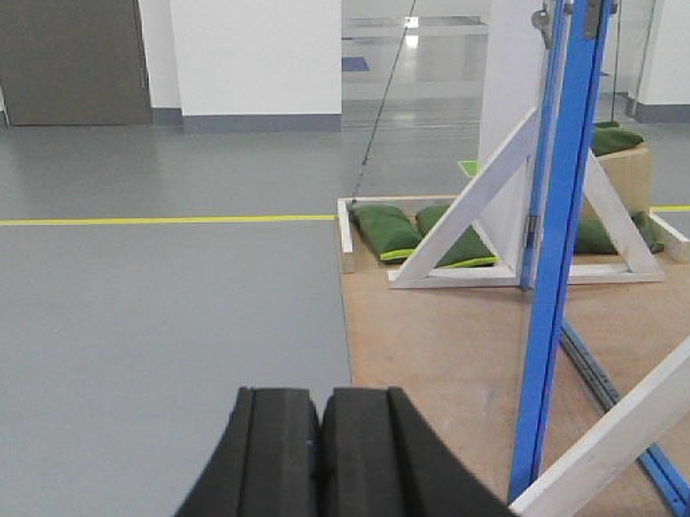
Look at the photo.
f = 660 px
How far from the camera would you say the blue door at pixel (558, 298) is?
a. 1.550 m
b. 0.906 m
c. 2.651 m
b.
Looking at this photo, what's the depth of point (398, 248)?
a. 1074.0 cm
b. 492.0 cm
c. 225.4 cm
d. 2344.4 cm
c.
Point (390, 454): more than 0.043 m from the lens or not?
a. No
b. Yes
b.
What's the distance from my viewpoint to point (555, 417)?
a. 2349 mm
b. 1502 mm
b.
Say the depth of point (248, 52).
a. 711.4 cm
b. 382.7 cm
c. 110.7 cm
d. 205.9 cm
b.
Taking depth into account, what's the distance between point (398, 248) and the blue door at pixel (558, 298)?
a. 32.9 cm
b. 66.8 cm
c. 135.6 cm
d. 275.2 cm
c.
